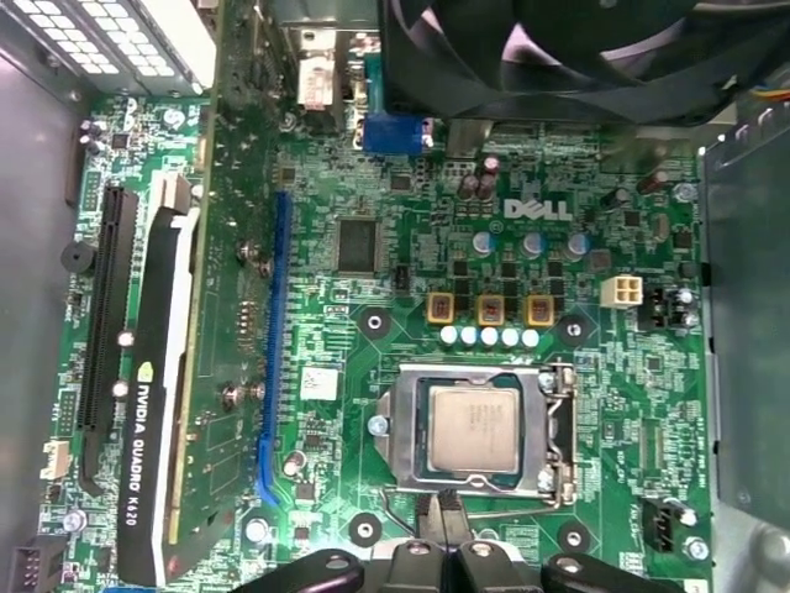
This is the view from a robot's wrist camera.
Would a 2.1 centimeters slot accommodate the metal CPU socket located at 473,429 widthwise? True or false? false
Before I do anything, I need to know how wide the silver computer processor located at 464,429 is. approx. 4.5 centimeters
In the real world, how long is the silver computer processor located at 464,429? approx. 7.1 centimeters
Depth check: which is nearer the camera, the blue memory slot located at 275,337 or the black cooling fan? the black cooling fan
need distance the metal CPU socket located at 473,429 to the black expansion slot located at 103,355 approx. 13.5 centimeters
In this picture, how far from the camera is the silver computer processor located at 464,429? approx. 17.4 centimeters
